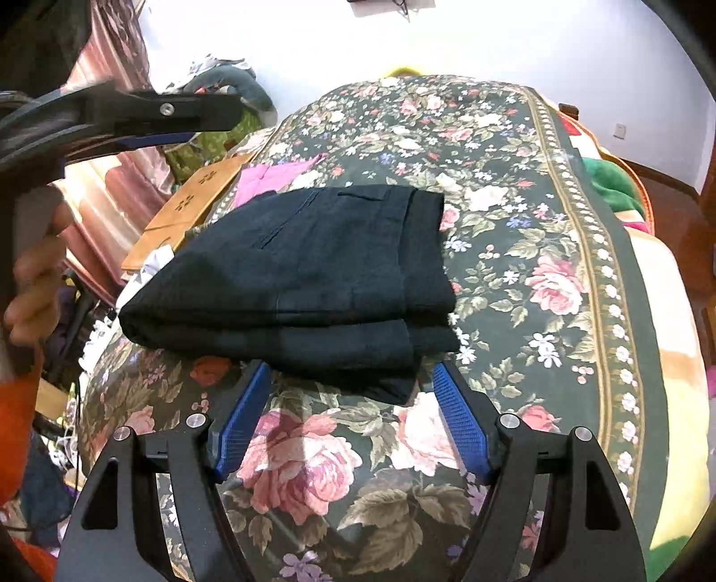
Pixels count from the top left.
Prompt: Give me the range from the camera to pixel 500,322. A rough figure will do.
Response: About 17 cm.

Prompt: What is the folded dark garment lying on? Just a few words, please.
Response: On a floral bed cover

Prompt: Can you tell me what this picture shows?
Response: A black gripper with blue pads reaches toward a folded dark garment on a bed with a floral cover, while a person's hand holds another black device at the left.

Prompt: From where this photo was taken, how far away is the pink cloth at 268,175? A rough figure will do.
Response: About 56 cm.

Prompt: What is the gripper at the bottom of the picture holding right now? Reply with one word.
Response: Nothing

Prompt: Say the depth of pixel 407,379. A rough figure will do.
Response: About 14 cm.

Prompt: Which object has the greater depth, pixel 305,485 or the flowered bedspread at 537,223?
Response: The flowered bedspread at 537,223.

